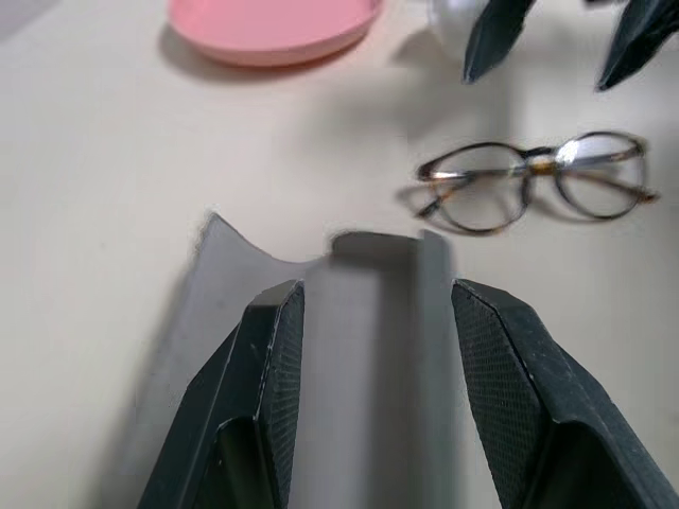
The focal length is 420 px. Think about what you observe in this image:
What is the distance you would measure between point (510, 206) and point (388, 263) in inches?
2.88

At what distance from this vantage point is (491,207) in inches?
8.49

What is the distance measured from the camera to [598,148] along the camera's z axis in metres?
0.233

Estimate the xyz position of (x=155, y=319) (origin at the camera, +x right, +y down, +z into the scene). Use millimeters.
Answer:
(-84, 29, 188)

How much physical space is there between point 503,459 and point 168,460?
54 mm

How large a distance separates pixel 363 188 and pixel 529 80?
0.476ft

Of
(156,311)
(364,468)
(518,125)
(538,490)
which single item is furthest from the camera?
(518,125)

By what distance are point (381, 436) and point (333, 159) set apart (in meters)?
0.155

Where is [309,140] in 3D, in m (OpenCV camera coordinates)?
(-0.019, -0.071, 0.258)

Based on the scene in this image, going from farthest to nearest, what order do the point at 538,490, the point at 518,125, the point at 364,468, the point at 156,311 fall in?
the point at 518,125 > the point at 156,311 > the point at 364,468 > the point at 538,490

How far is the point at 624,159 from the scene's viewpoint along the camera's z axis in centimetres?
22.7

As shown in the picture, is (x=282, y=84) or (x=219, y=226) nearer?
(x=219, y=226)

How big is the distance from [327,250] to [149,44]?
0.272 m

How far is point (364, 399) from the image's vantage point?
6.44 inches

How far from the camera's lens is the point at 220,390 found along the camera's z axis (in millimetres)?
65

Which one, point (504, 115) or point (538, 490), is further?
point (504, 115)

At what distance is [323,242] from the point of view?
0.209m

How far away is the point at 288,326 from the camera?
0.276 ft

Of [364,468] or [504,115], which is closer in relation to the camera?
[364,468]

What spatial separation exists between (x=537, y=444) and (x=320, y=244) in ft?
0.514

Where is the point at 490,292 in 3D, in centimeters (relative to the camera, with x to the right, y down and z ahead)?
(3.2, 0.8, 8.9)

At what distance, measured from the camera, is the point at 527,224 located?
0.208 meters

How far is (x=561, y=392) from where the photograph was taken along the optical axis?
0.061 metres
